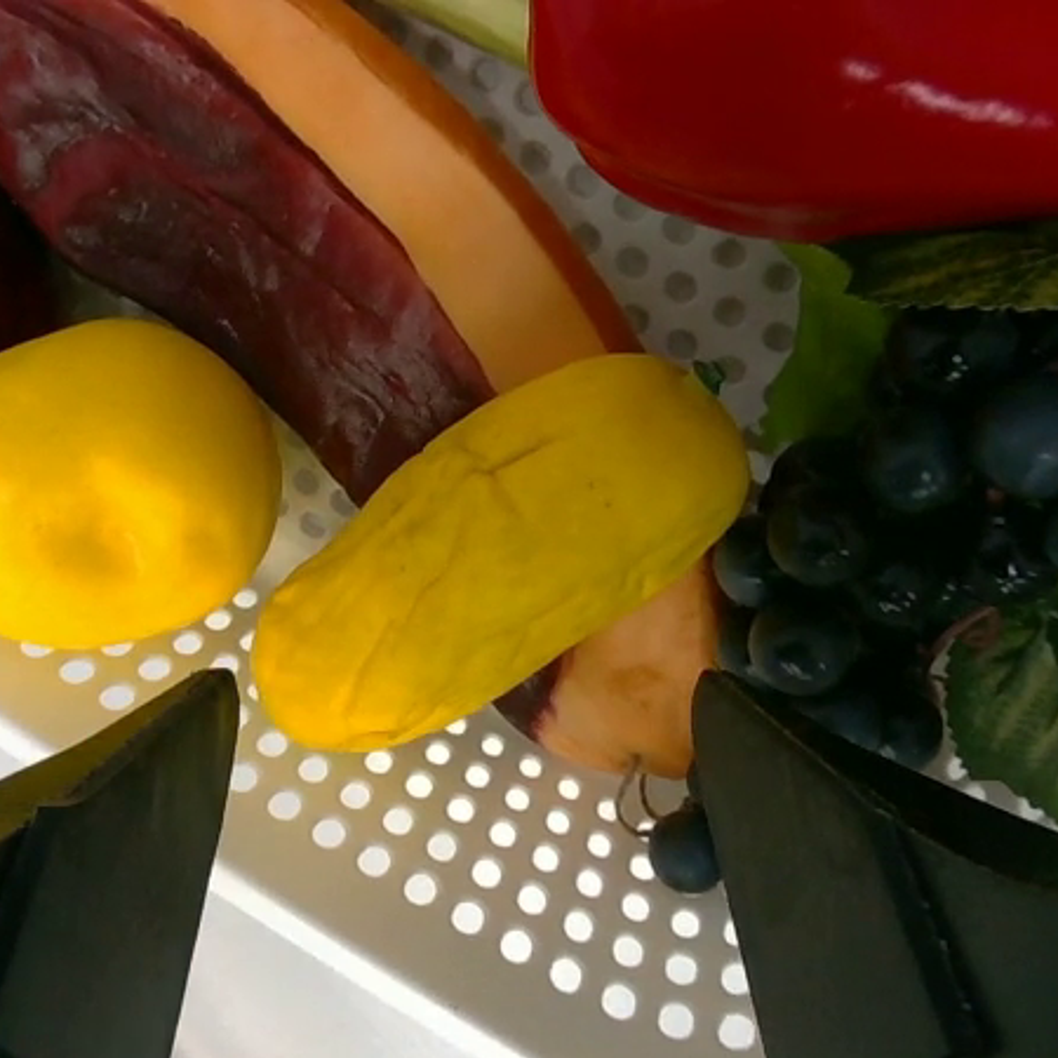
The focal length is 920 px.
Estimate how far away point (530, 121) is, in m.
0.200
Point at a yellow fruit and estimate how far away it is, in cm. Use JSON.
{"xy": [90, 494], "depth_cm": 17.8}
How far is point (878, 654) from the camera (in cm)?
16.8
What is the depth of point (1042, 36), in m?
0.093
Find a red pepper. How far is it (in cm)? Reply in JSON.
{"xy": [779, 118], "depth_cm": 10.6}
